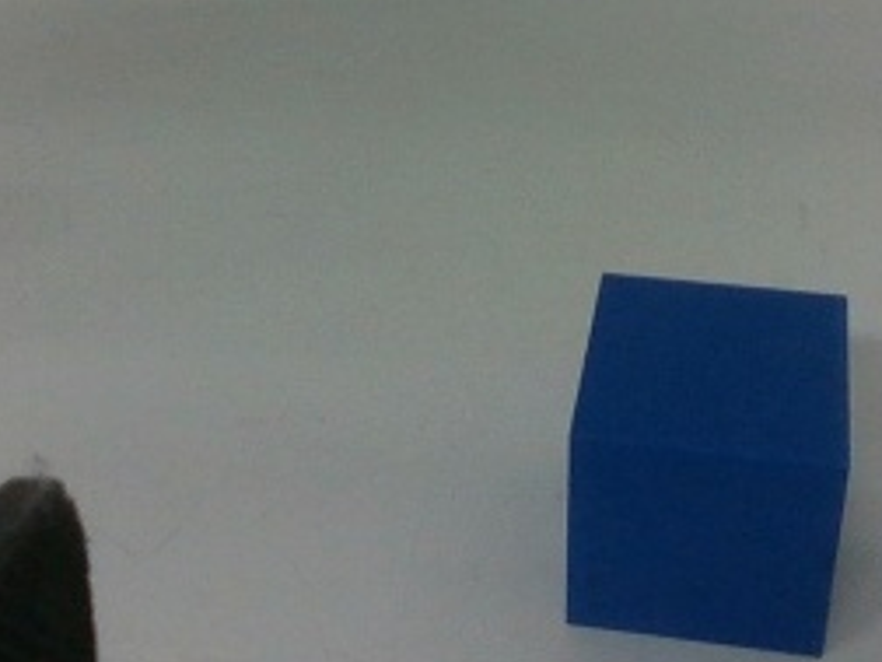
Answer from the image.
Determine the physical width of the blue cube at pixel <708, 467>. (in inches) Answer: 1.9in
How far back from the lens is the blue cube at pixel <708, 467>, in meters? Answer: 0.278m
